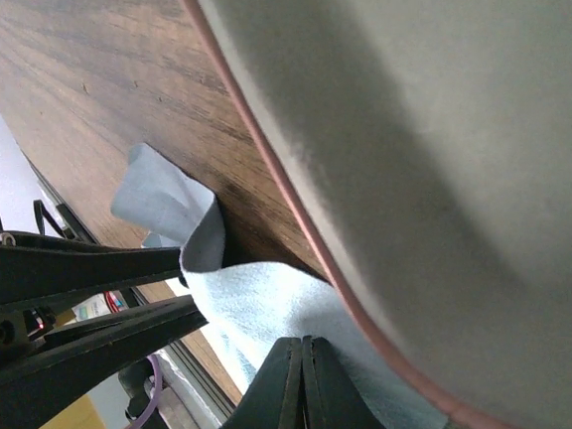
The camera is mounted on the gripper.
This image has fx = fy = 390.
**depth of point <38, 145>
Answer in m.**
Roughly 0.380 m.

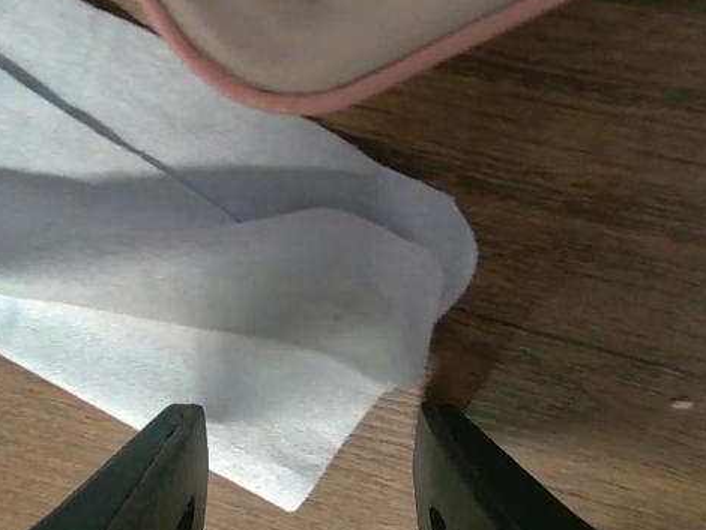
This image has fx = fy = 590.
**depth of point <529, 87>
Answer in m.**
Roughly 0.069 m.

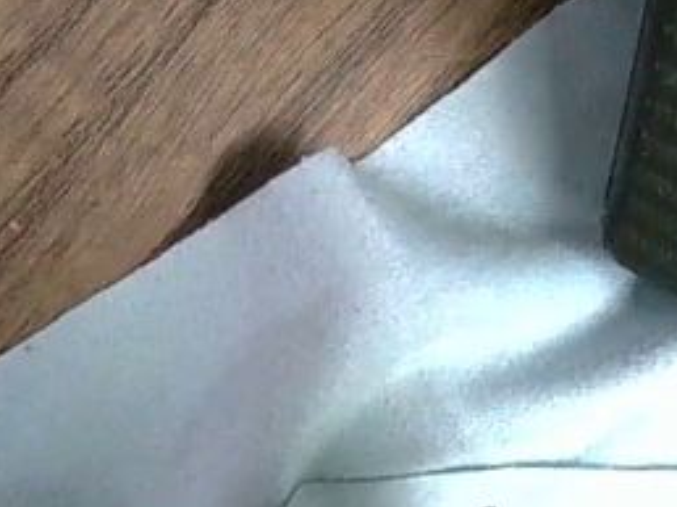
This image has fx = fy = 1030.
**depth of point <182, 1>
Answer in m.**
Roughly 0.103 m.

